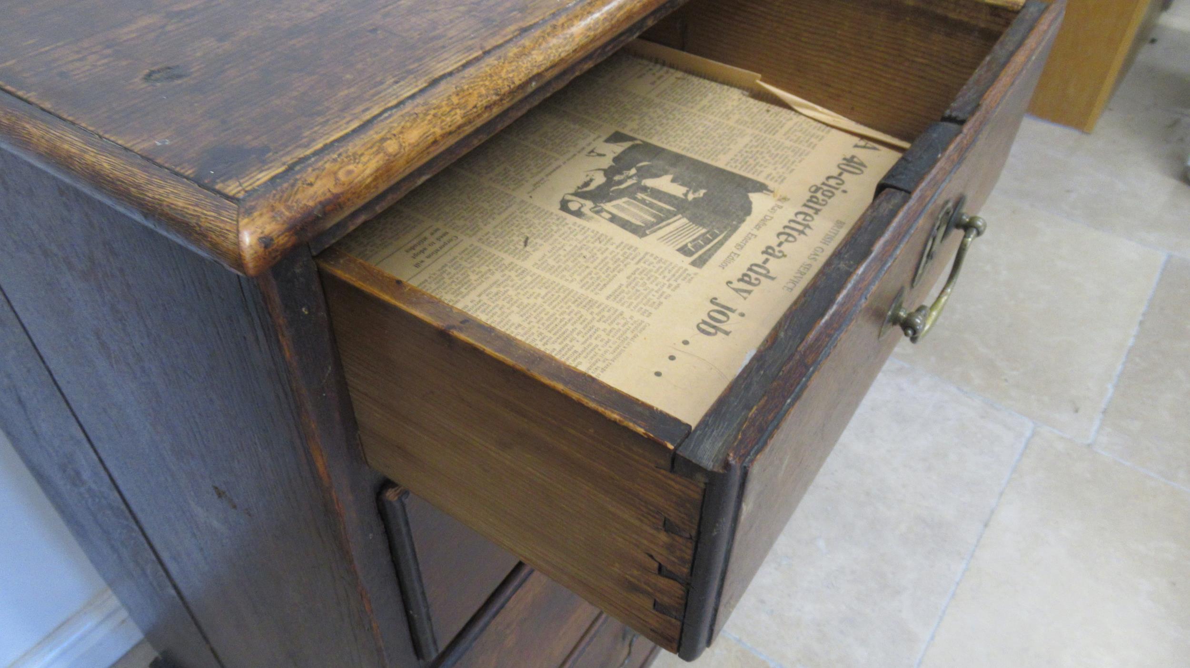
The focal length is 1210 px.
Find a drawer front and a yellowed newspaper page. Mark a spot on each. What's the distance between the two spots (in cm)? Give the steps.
Drawer front: at (439, 568), depth ≈ 85.3 cm
Yellowed newspaper page: at (634, 225), depth ≈ 78.5 cm
Gap across the image ≈ 27.2 cm
Depth gap = 85.3 - 78.5 = 6.8 cm
Distance = √(gap across the image² + depth gap²) = √(27.2² + 6.8²) = 28.0 cm
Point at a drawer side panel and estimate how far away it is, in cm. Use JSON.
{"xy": [513, 452], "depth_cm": 67.5}
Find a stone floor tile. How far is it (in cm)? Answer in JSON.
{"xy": [1041, 316], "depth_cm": 185.6}
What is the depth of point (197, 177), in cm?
59.7
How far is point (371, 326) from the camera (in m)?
0.673
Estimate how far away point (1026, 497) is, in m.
1.581
